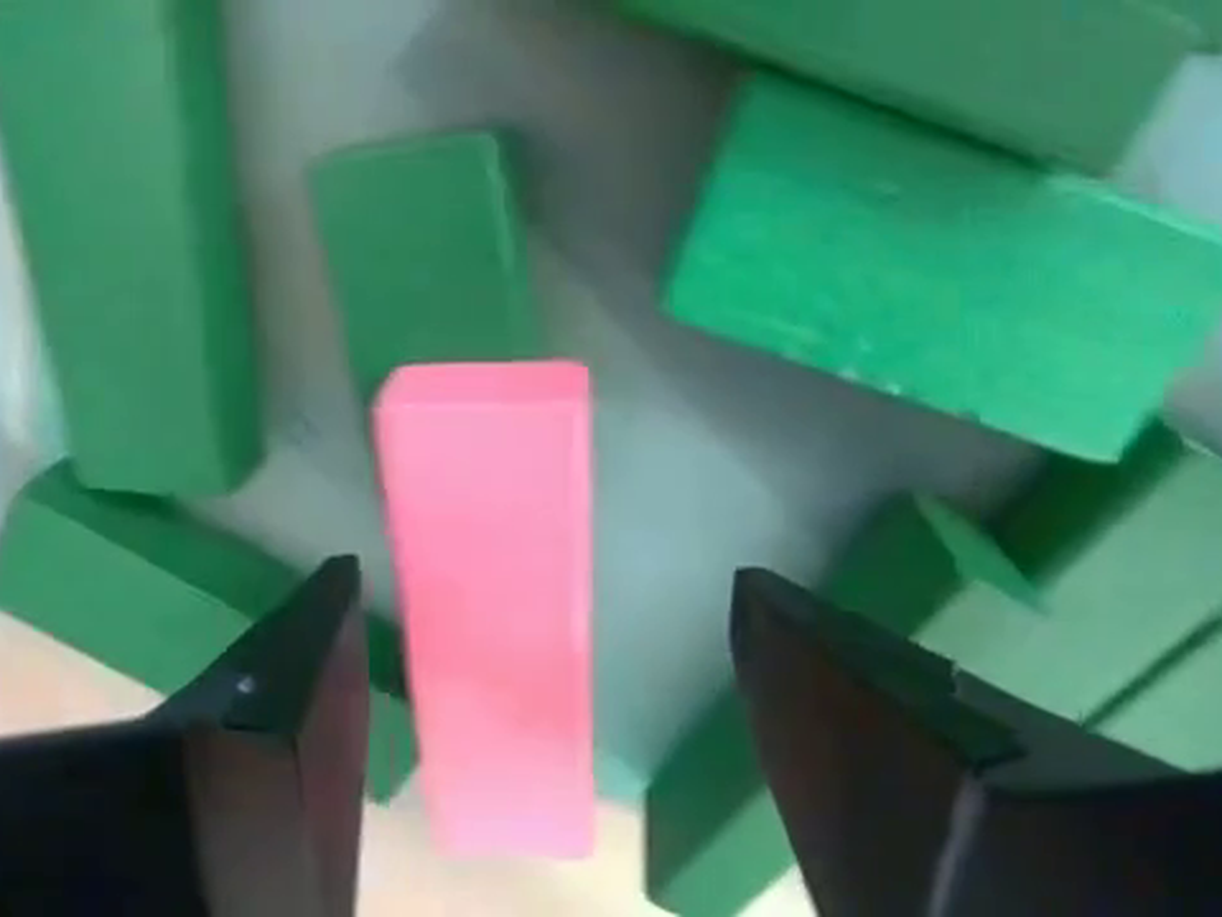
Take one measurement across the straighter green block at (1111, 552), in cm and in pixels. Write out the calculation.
Physical span ~ 3.0 cm
Edge pixels: (1046, 470), (1182, 641)
Span in the image = sqrt((1182 - 1046)**2 + (641 - 470)**2) = 218 px
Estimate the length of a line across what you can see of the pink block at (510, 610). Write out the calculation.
Physical span ~ 2.3 cm
Edge pixels: (404, 612), (590, 609)
Span in the image = sqrt((590 - 404)**2 + (612 - 609)**2) = 186 px
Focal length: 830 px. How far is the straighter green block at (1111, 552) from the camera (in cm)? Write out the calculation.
Depth = focal length * physical span / span in the image = 830 * 3.0 / 218 = 11.4 cm
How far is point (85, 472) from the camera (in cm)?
12.5
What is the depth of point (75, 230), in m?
0.108
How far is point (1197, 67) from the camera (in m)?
0.097
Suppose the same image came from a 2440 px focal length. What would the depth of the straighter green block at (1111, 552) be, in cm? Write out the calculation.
Depth = focal length * physical span / span in the image = 2440 * 3.0 / 218 = 33.6 cm
